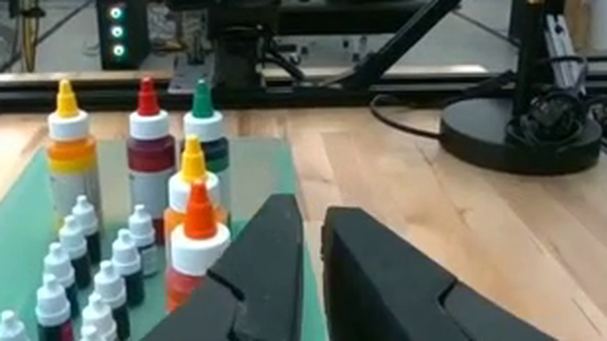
Okay, how far behind the spot at <276, 243> does the spot at <10, 261> sit?
1) 632 millimeters 2) 389 millimeters 3) 1028 millimeters 4) 239 millimeters
Answer: 2
Could you check if the spot at <294, 241> is closer to the camera than 200 millimeters?
1) Yes 2) No
Answer: 1
Of the two, the spot at <245, 276> and the spot at <373, 168>, which one is farther back?
1) the spot at <373, 168> 2) the spot at <245, 276>
Answer: 1
Can you tell how far the spot at <594, 318> is from the camera?
1) 1134 millimeters 2) 727 millimeters 3) 467 millimeters 4) 299 millimeters
Answer: 3
Could you estimate how far the spot at <334, 109> is from the camera?
1) 282 millimeters 2) 1430 millimeters 3) 484 millimeters 4) 832 millimeters
Answer: 4
How far apart, point to point, are the spot at <334, 109> and the spot at <245, 276>?
1) 474 millimeters 2) 763 millimeters
Answer: 2
